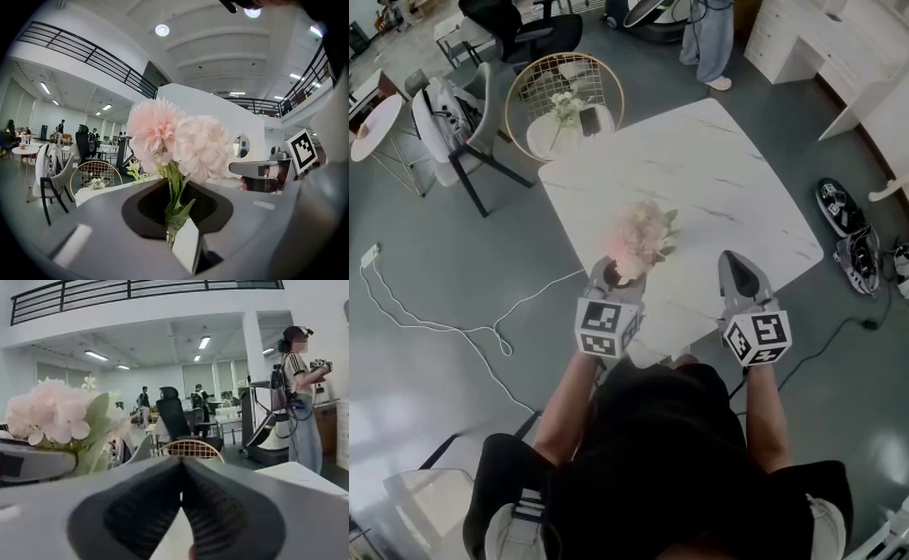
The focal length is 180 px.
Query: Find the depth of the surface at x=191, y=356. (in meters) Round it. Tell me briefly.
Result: Roughly 6.2 meters.
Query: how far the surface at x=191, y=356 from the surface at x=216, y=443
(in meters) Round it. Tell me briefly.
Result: Estimated: 4.8 meters.
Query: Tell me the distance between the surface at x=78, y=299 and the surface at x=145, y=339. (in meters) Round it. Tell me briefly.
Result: Around 1.9 meters, point to point.
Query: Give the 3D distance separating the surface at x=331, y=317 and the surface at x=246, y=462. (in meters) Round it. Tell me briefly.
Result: About 2.4 meters apart.
